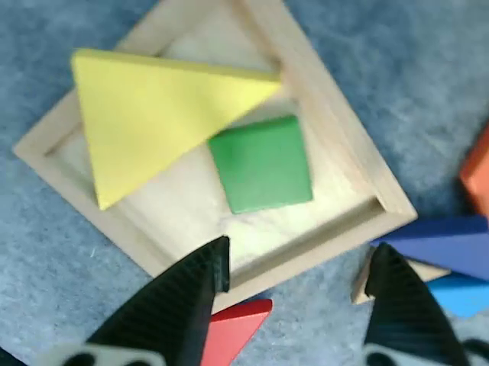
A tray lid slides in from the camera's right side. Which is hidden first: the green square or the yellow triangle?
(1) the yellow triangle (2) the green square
2
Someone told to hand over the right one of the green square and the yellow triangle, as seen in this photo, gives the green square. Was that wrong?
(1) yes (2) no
2
